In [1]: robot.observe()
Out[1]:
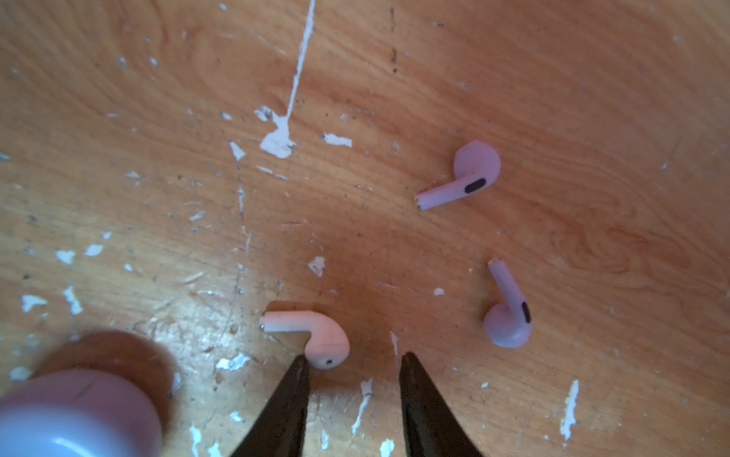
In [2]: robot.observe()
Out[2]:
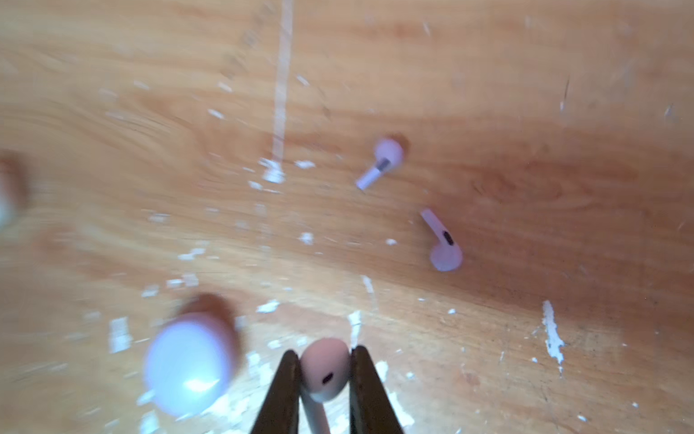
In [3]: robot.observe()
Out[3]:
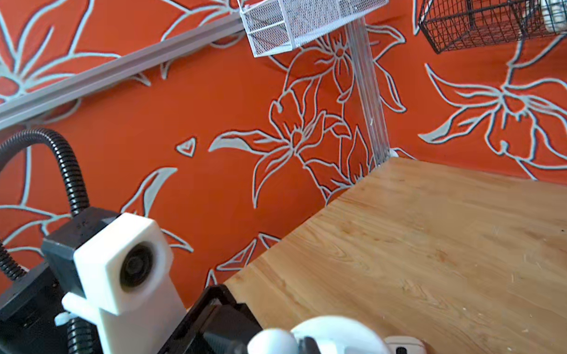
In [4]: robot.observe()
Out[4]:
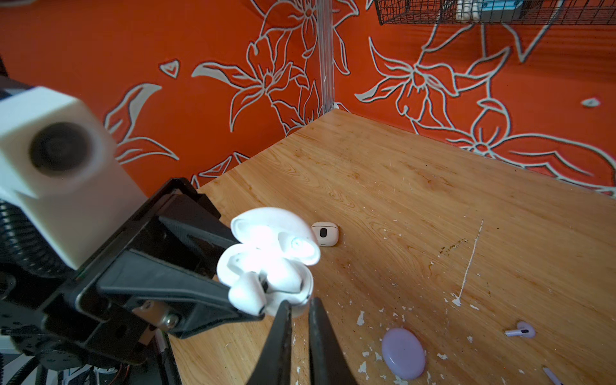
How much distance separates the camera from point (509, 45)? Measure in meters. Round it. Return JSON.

{"result_m": 0.43}

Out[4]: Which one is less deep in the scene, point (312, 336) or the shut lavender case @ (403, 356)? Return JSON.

{"result": "point (312, 336)"}

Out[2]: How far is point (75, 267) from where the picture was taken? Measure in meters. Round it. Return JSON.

{"result_m": 0.20}

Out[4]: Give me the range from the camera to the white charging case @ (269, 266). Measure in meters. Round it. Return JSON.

{"result_m": 0.10}

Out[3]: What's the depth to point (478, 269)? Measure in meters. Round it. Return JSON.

{"result_m": 0.47}

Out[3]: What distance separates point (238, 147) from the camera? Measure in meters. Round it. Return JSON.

{"result_m": 0.67}

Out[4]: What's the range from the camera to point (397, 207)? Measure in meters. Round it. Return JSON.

{"result_m": 0.45}

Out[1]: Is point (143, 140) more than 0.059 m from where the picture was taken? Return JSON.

{"result": true}

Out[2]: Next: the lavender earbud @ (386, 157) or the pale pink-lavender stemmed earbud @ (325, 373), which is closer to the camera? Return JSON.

{"result": "pale pink-lavender stemmed earbud"}

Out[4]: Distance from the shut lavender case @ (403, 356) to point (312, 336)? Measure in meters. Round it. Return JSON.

{"result_m": 0.27}

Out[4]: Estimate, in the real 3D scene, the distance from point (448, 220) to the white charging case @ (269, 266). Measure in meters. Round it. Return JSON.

{"result_m": 0.42}

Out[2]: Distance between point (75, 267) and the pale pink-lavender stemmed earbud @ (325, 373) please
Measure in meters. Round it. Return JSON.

{"result_m": 0.21}

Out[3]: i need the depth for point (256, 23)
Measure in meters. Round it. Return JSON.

{"result_m": 0.58}

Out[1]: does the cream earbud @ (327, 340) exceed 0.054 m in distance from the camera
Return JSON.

{"result": true}

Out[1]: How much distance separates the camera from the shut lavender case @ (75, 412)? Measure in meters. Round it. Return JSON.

{"result_m": 0.07}

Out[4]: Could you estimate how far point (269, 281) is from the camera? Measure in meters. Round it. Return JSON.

{"result_m": 0.10}

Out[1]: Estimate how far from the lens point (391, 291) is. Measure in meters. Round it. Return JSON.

{"result_m": 0.10}

